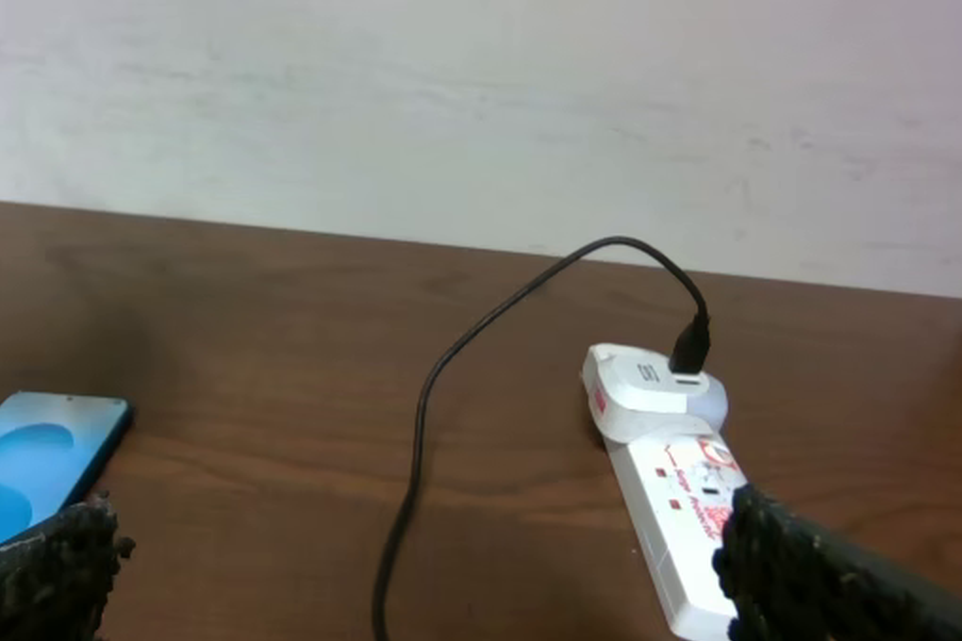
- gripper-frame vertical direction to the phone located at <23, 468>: down
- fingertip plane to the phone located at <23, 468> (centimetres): 17.9
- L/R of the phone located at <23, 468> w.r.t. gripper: left
